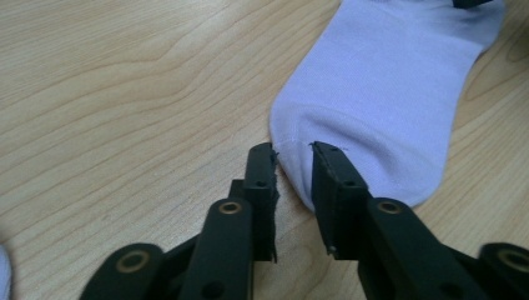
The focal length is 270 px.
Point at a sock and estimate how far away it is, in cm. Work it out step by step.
Location: (368, 96)
Endpoints: (301, 63), (451, 122)
Size in pixels = √((451 − 301)² + (122 − 63)²) = 161 px
Real size ≈ 8.2 cm
Distance = focal length × real size ÷ size in pixels = 270 × 8.2 ÷ 161 = 13.8 cm
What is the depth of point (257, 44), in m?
0.15
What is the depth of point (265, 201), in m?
0.07
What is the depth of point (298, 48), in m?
0.15
